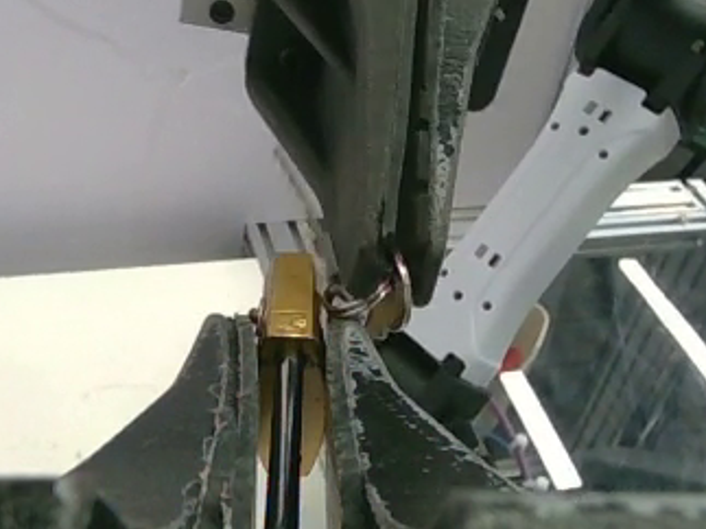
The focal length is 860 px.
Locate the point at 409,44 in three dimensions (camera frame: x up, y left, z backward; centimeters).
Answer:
(3.7, -0.9, -14.4)

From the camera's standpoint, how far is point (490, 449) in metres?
0.654

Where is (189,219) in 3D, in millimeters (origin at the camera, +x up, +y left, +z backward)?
(42, 154, -793)

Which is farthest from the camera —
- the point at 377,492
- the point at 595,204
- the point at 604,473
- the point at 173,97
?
the point at 173,97

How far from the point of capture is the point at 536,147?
0.518 m

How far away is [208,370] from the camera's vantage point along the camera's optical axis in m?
0.114

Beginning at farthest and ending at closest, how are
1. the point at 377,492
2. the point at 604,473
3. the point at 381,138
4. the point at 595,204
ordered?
the point at 604,473 → the point at 595,204 → the point at 381,138 → the point at 377,492

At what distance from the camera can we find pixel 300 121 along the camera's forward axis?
0.181m

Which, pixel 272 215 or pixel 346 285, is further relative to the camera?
pixel 272 215

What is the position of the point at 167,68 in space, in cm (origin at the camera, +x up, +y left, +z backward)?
(15.9, 15.2, -68.5)

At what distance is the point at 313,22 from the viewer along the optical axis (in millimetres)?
173

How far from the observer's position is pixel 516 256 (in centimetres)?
50.5

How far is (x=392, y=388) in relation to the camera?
0.109m

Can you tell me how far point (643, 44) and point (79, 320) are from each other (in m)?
0.468

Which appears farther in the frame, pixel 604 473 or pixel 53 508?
pixel 604 473

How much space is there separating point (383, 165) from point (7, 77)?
59.2cm

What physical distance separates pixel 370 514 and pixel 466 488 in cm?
1.4

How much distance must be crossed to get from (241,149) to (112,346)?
209 millimetres

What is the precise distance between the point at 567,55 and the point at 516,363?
0.353m

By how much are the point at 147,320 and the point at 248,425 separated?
625mm

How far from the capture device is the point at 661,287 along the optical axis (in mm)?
839

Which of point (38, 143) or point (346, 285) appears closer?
point (346, 285)

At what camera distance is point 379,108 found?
140 mm
